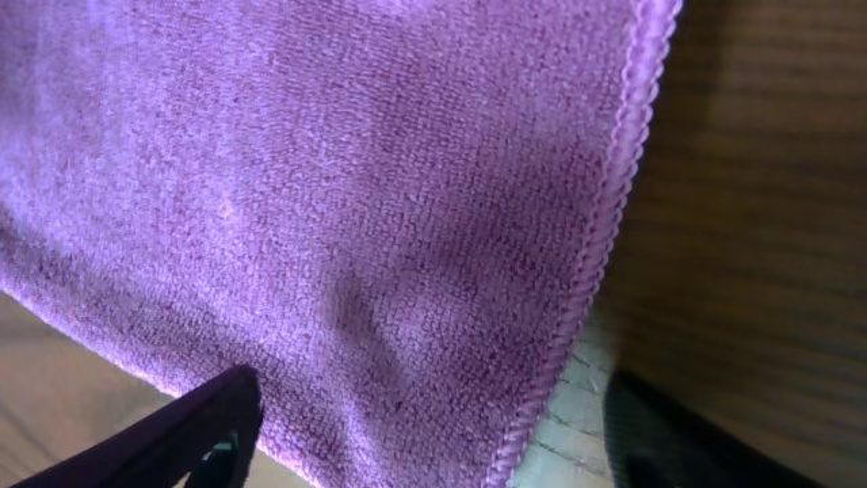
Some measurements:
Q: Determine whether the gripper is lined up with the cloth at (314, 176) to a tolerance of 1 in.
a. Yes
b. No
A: b
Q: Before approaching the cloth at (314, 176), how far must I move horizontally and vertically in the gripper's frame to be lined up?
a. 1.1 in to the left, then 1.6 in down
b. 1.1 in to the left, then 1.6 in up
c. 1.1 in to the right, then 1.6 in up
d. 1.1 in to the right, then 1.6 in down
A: b
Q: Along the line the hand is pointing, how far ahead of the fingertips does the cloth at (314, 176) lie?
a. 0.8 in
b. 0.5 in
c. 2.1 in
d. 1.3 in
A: d
